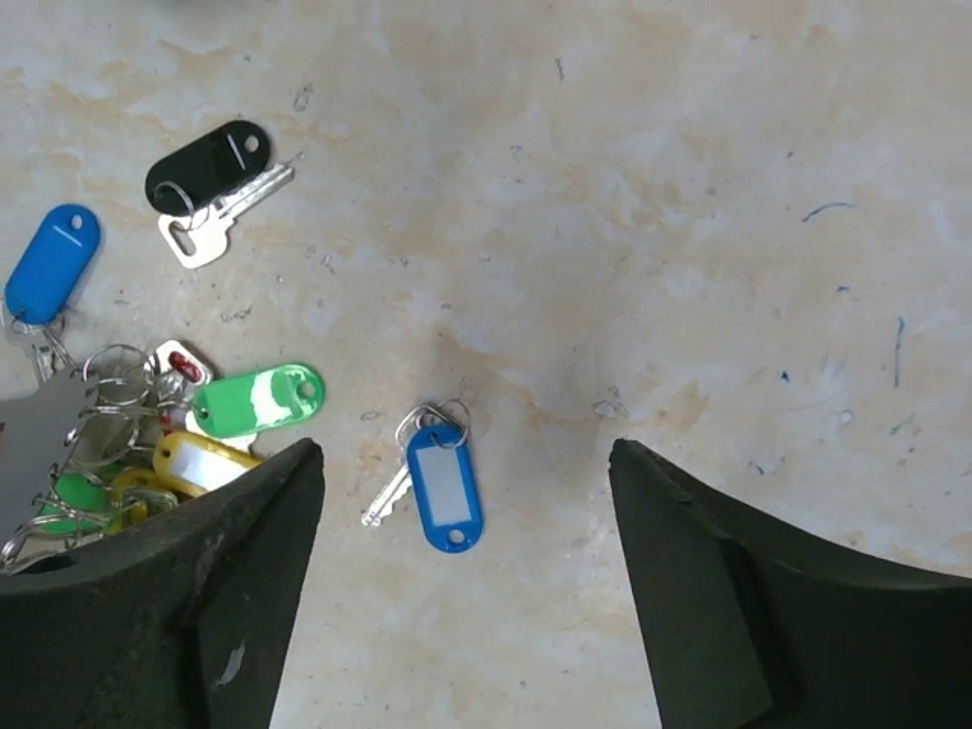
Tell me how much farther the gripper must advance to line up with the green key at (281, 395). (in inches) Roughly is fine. roughly 2in
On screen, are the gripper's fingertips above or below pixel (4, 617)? above
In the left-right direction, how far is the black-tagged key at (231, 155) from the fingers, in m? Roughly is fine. left by 0.09m
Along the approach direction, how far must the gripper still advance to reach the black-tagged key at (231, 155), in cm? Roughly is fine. roughly 11cm
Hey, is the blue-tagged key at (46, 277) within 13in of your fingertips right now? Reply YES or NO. YES
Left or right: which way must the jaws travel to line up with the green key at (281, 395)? left
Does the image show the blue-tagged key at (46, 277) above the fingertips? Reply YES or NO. YES
